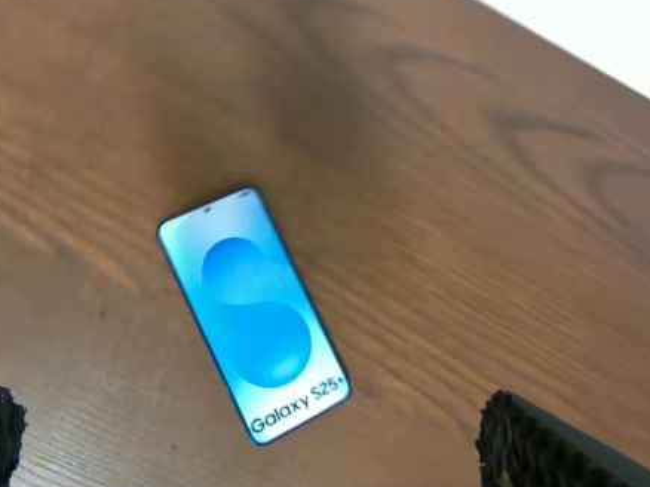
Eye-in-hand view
### Actual length of the phone, please. Use centimetres.
It's 15.9 centimeters long.

### Give your best guess for how wide the phone is. Use centimetres.
7.6 centimeters wide.

